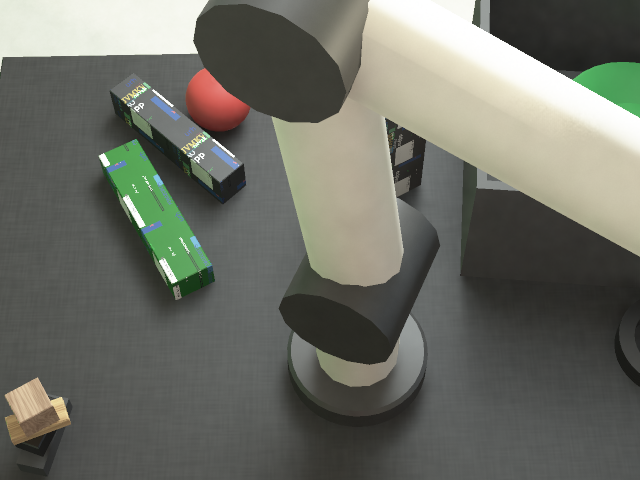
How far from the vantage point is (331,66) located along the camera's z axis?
73.5 centimetres

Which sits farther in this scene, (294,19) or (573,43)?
(573,43)

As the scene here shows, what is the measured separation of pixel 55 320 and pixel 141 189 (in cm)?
16.9

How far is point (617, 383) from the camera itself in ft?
3.972

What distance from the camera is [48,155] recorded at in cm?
136.4

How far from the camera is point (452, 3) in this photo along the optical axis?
107.08 inches

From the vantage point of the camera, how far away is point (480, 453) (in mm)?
1173

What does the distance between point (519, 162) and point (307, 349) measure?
468mm

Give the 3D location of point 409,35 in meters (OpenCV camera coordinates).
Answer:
(0.057, -0.130, 0.757)

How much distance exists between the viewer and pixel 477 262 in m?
1.250

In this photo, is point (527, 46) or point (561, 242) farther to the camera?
point (527, 46)

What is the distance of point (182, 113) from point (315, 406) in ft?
1.244

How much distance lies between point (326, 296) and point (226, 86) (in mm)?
257

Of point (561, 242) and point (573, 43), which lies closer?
point (561, 242)

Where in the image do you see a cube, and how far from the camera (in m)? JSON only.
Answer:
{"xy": [32, 407], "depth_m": 1.103}

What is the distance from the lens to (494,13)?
1345 mm

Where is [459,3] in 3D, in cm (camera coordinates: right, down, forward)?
(32.0, -54.2, 272.0)

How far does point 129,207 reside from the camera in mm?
1283
